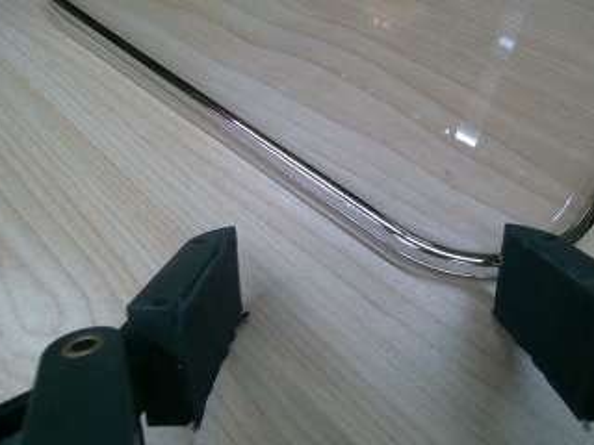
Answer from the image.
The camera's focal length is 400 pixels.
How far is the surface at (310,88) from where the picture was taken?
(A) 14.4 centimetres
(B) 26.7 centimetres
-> (A)
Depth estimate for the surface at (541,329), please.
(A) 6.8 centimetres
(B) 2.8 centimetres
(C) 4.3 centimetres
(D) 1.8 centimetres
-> (A)
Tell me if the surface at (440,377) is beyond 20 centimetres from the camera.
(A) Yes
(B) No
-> (B)
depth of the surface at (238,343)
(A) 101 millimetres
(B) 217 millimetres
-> (A)
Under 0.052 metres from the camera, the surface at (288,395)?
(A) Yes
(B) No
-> (B)
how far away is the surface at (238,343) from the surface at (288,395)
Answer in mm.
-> 18 millimetres
